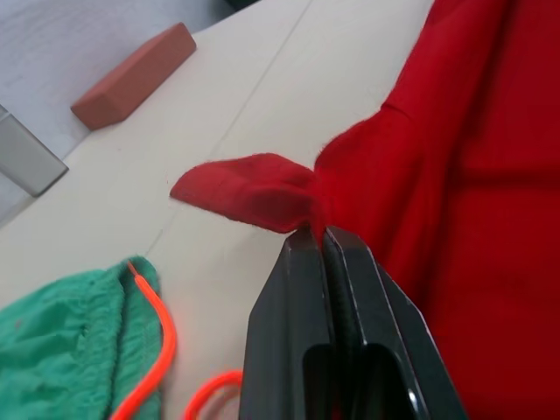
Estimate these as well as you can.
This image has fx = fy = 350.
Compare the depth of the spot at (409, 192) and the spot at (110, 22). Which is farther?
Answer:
The spot at (110, 22)
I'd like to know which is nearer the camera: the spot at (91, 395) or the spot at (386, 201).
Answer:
The spot at (386, 201)
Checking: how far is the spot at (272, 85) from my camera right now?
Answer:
14.8 inches
